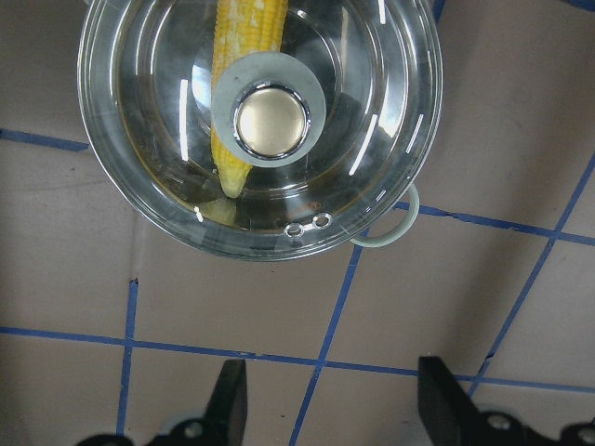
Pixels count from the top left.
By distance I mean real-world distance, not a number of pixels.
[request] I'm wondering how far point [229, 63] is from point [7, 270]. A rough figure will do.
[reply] 35 cm
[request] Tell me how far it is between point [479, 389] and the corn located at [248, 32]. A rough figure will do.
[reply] 58 cm
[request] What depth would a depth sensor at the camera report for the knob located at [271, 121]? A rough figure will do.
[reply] 23 cm
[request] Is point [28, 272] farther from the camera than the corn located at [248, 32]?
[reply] Yes
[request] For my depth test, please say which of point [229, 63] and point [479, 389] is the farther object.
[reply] Point [479, 389]
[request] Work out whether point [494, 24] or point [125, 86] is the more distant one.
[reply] Point [494, 24]
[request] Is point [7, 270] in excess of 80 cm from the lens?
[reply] No
